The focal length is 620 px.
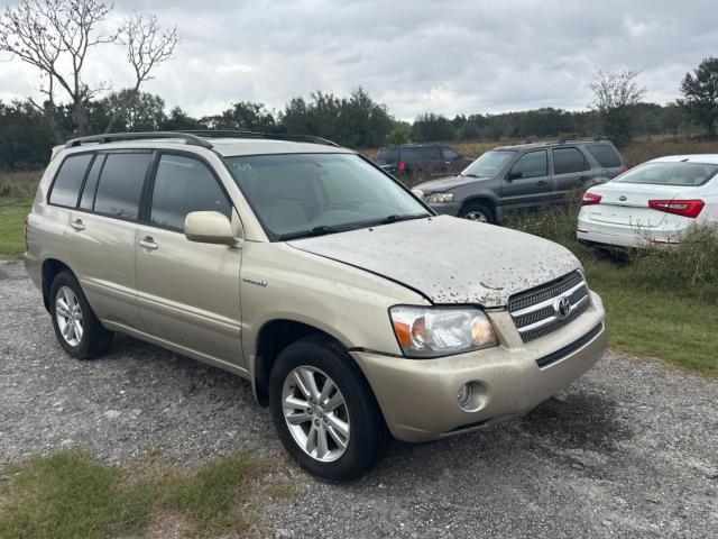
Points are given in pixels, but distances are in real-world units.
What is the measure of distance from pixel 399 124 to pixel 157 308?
63.5 meters

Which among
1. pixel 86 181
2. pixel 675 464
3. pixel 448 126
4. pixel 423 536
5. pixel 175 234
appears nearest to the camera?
pixel 423 536

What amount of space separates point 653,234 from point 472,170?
4.51 metres

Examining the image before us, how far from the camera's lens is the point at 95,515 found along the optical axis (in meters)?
2.97

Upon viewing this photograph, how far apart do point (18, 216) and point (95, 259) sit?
14704 mm

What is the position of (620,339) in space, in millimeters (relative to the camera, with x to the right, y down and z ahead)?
(2297, 615, 5426)

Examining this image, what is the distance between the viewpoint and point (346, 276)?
3.07m

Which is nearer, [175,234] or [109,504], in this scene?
[109,504]

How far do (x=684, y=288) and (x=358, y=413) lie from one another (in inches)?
210

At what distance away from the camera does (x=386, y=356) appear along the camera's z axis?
286 centimetres

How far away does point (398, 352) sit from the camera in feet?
9.32

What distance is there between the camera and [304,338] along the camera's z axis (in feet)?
10.7

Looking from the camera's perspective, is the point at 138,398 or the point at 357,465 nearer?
the point at 357,465

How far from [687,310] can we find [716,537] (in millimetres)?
3993

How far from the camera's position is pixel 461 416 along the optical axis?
2.83 metres

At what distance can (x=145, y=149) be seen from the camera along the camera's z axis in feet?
14.6

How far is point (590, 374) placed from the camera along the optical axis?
469 cm

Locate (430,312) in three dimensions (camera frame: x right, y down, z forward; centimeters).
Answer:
(33, 20, 287)

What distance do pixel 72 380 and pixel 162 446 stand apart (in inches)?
60.7

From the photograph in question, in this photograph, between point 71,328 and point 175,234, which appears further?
point 71,328

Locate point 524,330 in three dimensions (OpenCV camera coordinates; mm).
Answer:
(822, 304, 3074)

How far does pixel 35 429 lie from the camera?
13.1 ft

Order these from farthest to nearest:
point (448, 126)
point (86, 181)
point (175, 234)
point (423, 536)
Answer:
point (448, 126), point (86, 181), point (175, 234), point (423, 536)
